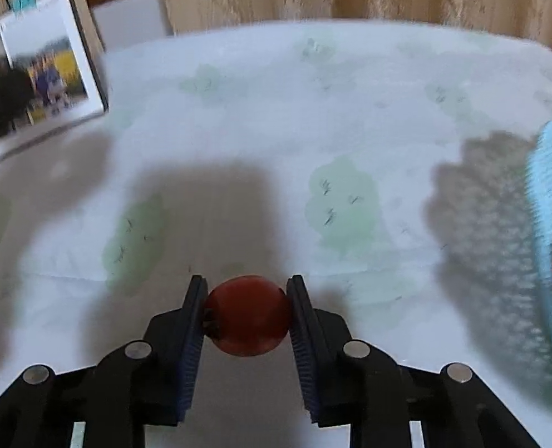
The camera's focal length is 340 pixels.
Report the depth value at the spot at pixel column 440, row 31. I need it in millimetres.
Approximately 329 millimetres.
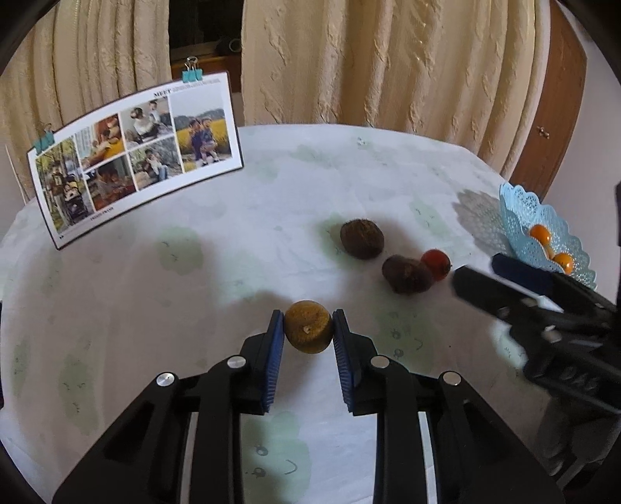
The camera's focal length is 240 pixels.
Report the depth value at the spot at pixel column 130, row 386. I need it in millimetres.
Approximately 110 millimetres.
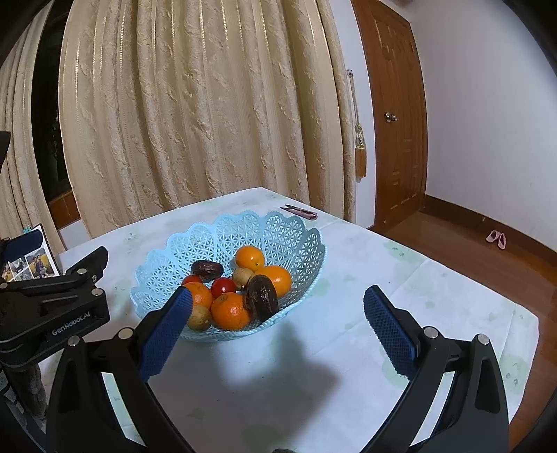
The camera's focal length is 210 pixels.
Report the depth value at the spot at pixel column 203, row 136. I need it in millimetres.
Approximately 620 millimetres.
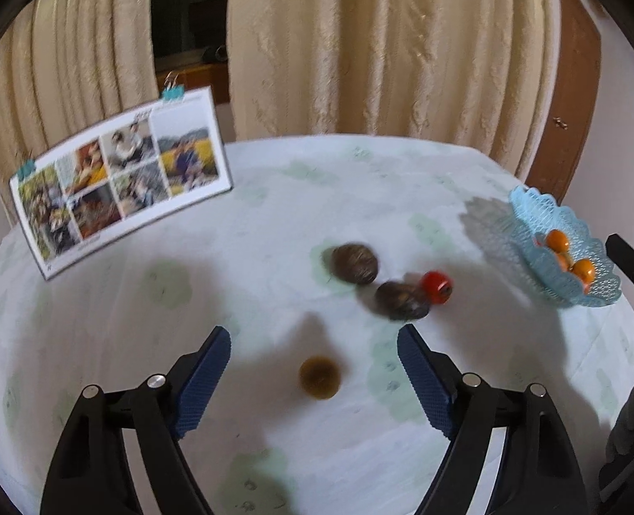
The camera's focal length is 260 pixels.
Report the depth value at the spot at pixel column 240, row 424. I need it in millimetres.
Approximately 126 millimetres.
